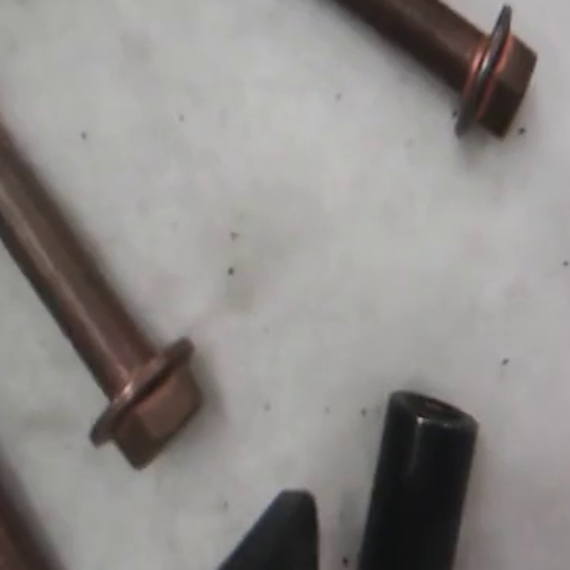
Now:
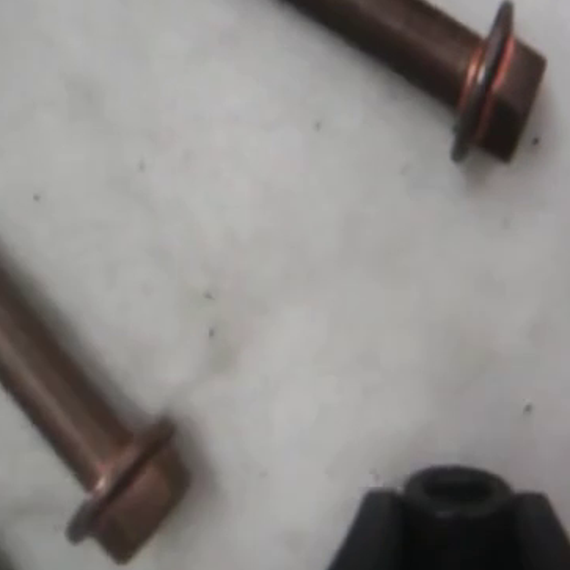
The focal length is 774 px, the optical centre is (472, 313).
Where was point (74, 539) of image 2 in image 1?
[95, 442]
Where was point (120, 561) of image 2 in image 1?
[135, 467]
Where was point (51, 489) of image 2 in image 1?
[67, 403]
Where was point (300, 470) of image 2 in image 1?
[298, 404]
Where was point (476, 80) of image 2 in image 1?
[488, 64]
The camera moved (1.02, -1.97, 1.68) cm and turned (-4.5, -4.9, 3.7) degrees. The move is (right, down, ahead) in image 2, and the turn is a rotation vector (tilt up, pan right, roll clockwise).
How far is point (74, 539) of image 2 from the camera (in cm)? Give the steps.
Match in image 1: (95, 442)
Lens distortion: small
Without the rotation = (95, 442) rotated by (4.5, 4.9, -3.7) degrees = (184, 397)
Disparity in y = 397 - 539 = -142 px
Pixels from centre = 397 - 313 = 84 px
Depth = (focal length × move down - pixels from centre × move ahead) / disparity = (774 × (-1.97) - 84 × 1.68) / (-142) = (-1524.78 - 141.12) / (-142) = -1665.9 / (-142) = 11.7 cm
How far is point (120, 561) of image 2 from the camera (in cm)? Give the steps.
Match in image 1: (135, 467)
Lens distortion: small
Without the rotation = (135, 467) rotated by (4.5, 4.9, -3.7) degrees = (223, 419)
Disparity in y = 419 - 561 = -142 px
Pixels from centre = 419 - 313 = 106 px
Depth = (focal length × move down - pixels from centre × move ahead) / disparity = (774 × (-1.97) - 106 × 1.68) / (-142) = (-1524.78 - 178.08) / (-142) = -1702.86 / (-142) = 12.0 cm
